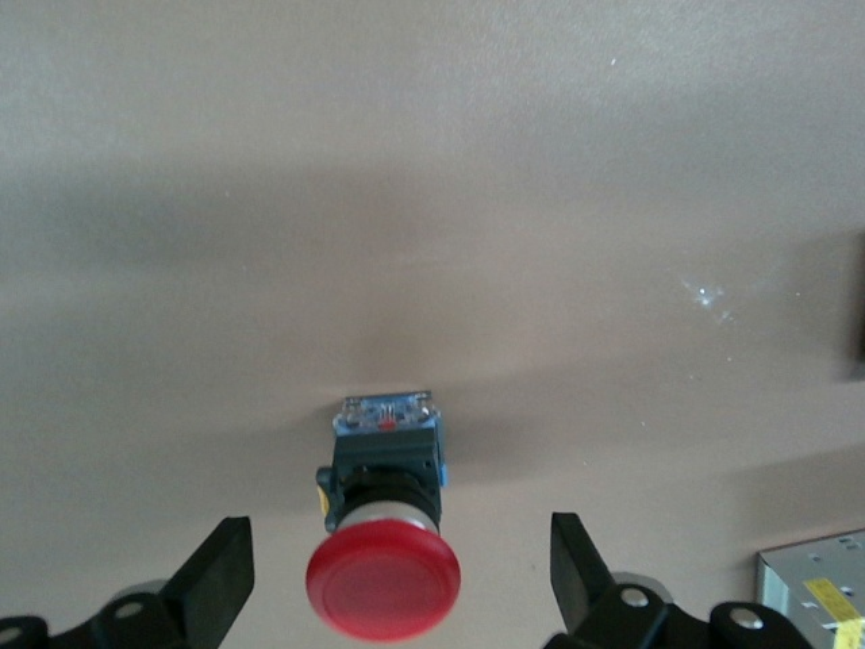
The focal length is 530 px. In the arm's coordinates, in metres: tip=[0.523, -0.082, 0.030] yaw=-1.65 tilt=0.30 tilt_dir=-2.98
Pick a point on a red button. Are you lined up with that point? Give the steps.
Red button: pixel (384, 579)
Spot straight below the gripper: (403, 528)
Offset right in the image ≈ -0.004 m
Offset up in the image ≈ 0.016 m (measured in the arm's xy plane; from this camera angle, the point appears below the landing spot)
Image right, in the arm's axes = (cos(yaw), sin(yaw)) = (cos(-1.65), sin(-1.65)) = (-0.079, -0.997)
Image up, in the arm's axes = (-sin(yaw), cos(yaw)) = (0.997, -0.079)
Move = offset right × image right + offset up × image up = -0.004 × (-0.079, -0.997) + 0.016 × (0.997, -0.079) = (0.016, 0.003) m
New position = tip + move = (0.523, -0.082) + (0.016, 0.003) = (0.539, -0.079) m
Length of the move = √(0.016² + 0.003²) = 0.016 m
Lined up (within 0.02 m)? 0.016 < 0.02, so yes
